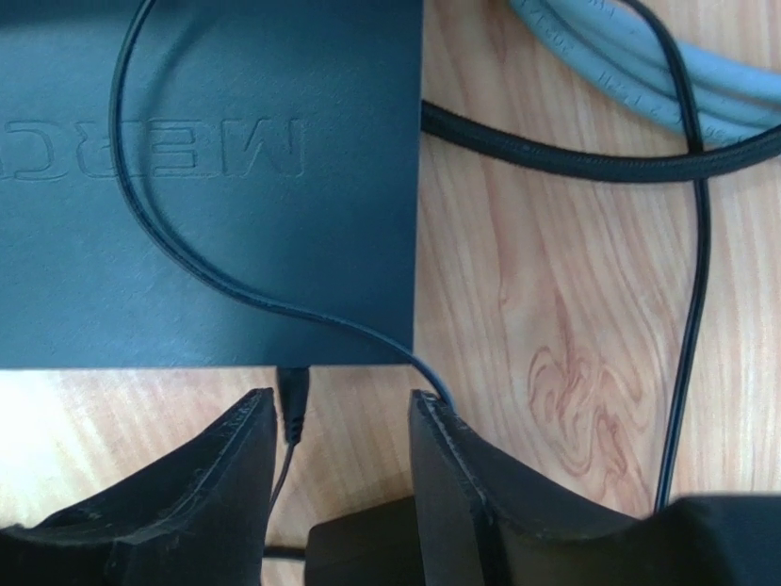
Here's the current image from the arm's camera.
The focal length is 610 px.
Q1. Which direction, left or right, must x grow across the image so that the switch located at column 32, row 254 gets a larger x than the black power-adapter brick located at column 366, row 565?
A1. left

Q2. Is the switch located at column 32, row 254 closer to the image's right edge than to its left edge?
A2. no

Q3. If the image is read out row by row starting from the top, is the black power-adapter brick located at column 366, row 565 reached after the switch located at column 32, row 254?
A3. yes

Q4. Suppose the image is rotated 180 degrees. Which of the black power-adapter brick located at column 366, row 565 or the small black plug located at column 293, row 390 would end up nearer the bottom edge?
A4. the small black plug

